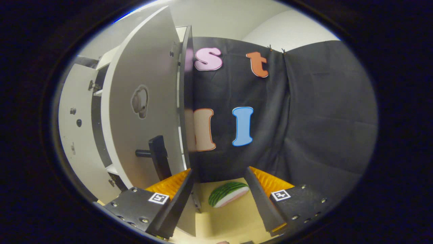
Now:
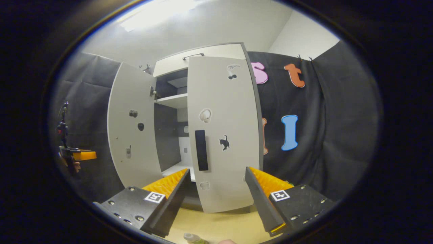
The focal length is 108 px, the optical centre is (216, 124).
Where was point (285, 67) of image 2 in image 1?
[247, 54]
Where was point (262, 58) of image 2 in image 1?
[221, 44]
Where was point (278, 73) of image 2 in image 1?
[237, 60]
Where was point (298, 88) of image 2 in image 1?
[259, 79]
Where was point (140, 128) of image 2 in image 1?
[79, 125]
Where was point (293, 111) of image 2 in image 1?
[248, 103]
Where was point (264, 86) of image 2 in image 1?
[215, 73]
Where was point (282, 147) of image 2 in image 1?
[234, 143]
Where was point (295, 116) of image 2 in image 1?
[250, 109]
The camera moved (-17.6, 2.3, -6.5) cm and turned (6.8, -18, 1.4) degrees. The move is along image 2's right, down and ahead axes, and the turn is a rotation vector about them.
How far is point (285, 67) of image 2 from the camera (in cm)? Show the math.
In image 1: (247, 54)
Lens distortion: too large to triangulate
Estimated depth ≈ 70.3 cm
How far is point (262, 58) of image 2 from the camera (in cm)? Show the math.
In image 1: (221, 44)
Lens distortion: too large to triangulate
Estimated depth ≈ 73.6 cm
